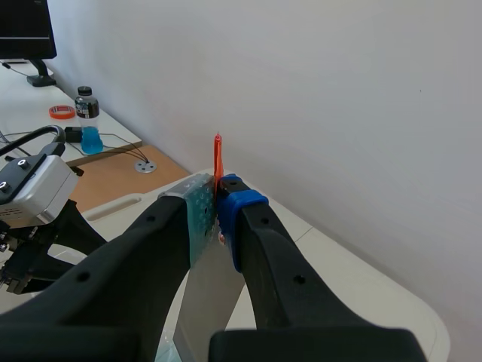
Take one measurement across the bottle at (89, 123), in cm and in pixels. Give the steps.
Actual size ≈ 22.8 cm
Endpoints: (84, 86), (93, 153)
Size in pixels = √((93 - 84)² + (153 - 86)²) = 68 px
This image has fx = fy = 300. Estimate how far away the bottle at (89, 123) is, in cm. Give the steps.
Depth = focal length · actual size / size in pixels = 300 · 22.8 / 68 = 100.6 cm
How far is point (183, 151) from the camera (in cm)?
103.6
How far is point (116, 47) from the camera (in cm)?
107.5
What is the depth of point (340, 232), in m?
0.735
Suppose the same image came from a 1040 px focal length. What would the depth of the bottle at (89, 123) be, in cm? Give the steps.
Depth = focal length · actual size / size in pixels = 1040 · 22.8 / 68 = 348.7 cm
